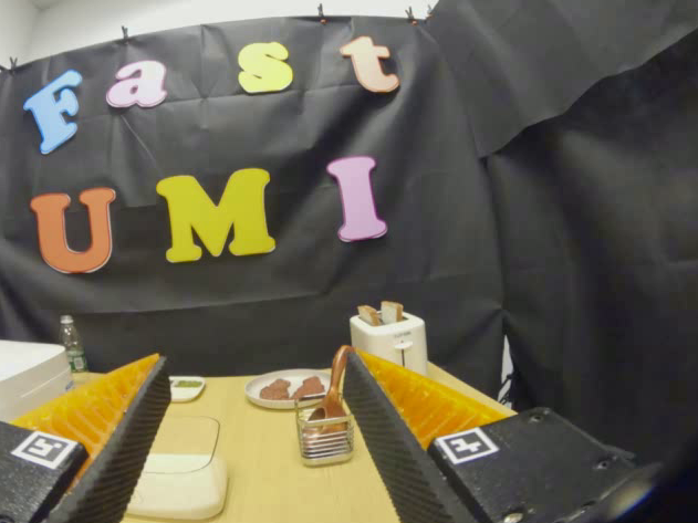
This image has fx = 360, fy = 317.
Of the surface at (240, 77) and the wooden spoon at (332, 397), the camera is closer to the wooden spoon at (332, 397).
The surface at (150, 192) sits 96.5 cm from the camera.
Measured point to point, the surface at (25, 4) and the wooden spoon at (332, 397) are 271.0 cm apart.
